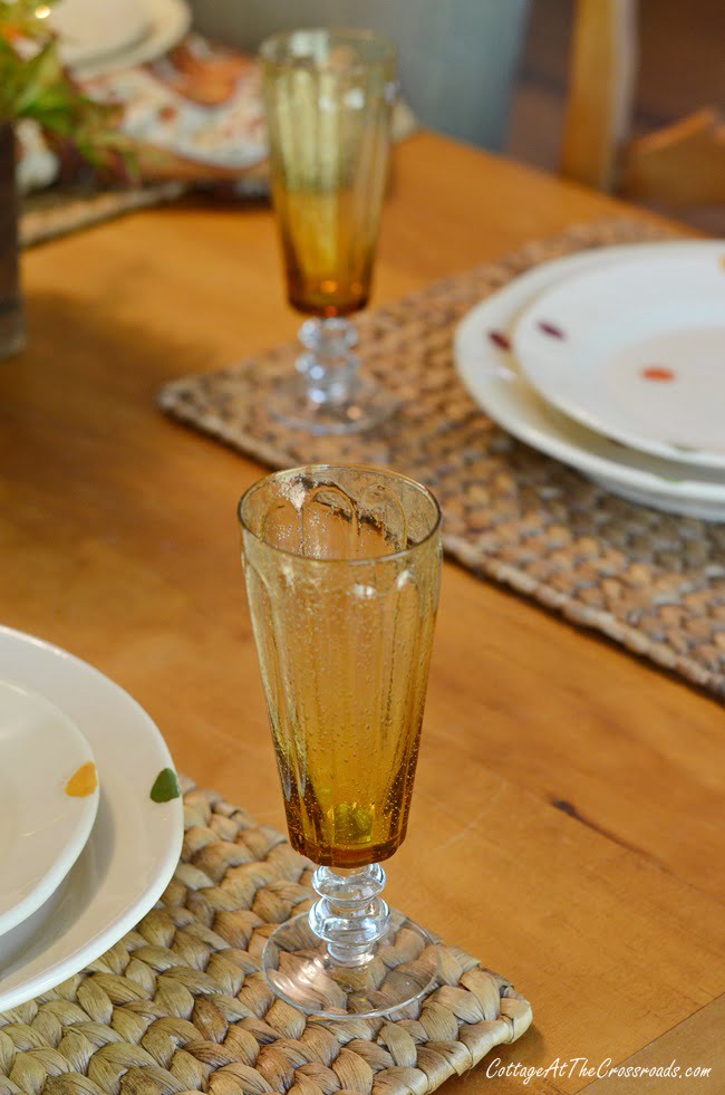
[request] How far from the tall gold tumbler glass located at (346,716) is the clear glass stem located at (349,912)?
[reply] Roughly 9.4 cm.
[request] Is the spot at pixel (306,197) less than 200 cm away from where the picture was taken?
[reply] Yes.
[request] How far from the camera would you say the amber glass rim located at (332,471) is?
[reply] Roughly 77.1 cm.
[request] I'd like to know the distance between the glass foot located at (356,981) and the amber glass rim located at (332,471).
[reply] Roughly 18.9 cm.
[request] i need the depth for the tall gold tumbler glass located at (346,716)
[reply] Roughly 74.3 cm.
